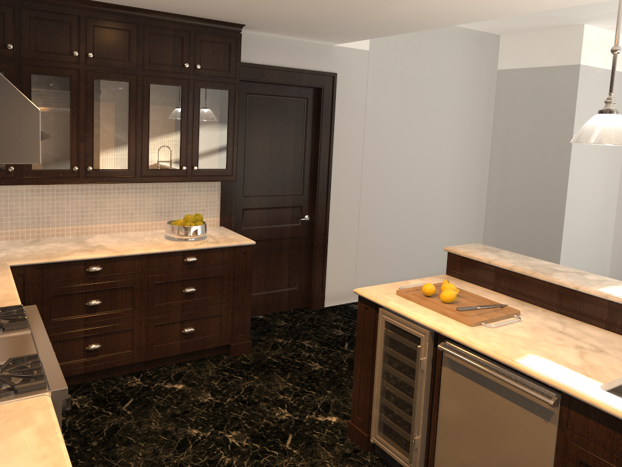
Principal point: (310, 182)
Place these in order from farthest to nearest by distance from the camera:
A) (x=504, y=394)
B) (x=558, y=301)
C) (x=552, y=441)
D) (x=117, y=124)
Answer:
(x=117, y=124), (x=558, y=301), (x=504, y=394), (x=552, y=441)

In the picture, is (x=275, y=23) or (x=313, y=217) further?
(x=313, y=217)

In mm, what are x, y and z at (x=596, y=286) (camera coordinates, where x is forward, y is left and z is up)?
(2724, -1452, -524)

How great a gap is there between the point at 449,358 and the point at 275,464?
3.79 ft

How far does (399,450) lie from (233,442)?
95 cm

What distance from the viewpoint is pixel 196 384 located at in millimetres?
3726

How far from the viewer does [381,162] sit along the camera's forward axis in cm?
561

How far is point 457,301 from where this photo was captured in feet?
9.44

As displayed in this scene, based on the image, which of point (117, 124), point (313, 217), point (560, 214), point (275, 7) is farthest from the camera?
point (560, 214)

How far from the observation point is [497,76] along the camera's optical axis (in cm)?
644

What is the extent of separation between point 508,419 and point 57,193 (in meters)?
3.31

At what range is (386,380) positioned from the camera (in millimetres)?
2888

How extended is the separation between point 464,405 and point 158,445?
172cm

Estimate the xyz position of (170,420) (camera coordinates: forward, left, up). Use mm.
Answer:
(3271, 854, -1448)

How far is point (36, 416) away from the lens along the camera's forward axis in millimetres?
1637

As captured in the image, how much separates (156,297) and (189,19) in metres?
2.06

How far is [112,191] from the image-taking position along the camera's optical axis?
13.6 ft

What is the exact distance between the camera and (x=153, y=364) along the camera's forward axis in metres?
3.93

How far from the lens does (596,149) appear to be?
5930 millimetres

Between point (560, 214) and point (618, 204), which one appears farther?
point (618, 204)

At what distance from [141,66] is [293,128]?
1.65 metres

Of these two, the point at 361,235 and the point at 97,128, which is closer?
the point at 97,128

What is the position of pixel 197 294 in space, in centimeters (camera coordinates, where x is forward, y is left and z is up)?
(400, 85, -83)
